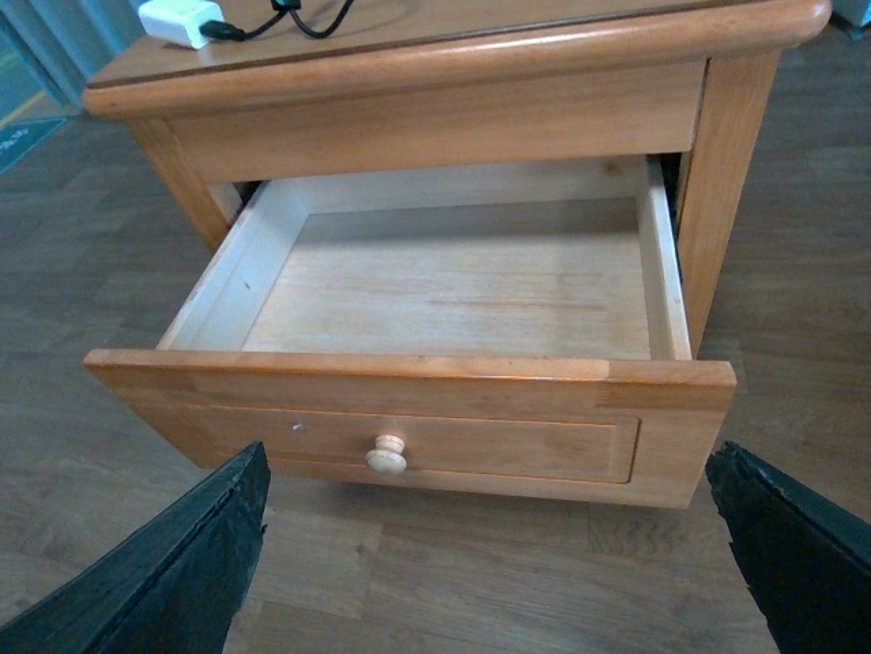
(1) Give the along-axis distance from the fingertip plane to the charger seen at (170, 27). In cm, please.
Solution: 37.0 cm.
(2) Please report the left/right offset of the round wooden knob seen at (385, 459) from the gripper. In cm, please.
Solution: Left: 3.9 cm.
(3) Operator here: in the gripper camera, should I jog up or down to aim at the round wooden knob seen at (385, 459)?
Solution: Down.
